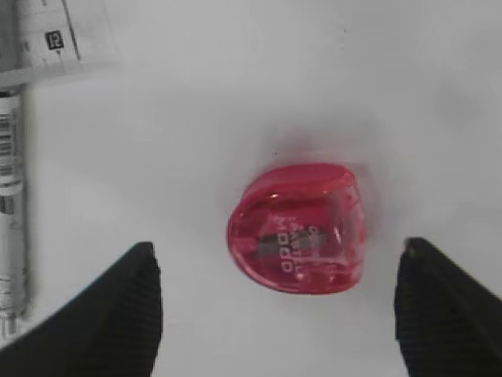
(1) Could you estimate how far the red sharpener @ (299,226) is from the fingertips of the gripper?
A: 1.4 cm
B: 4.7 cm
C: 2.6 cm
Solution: C
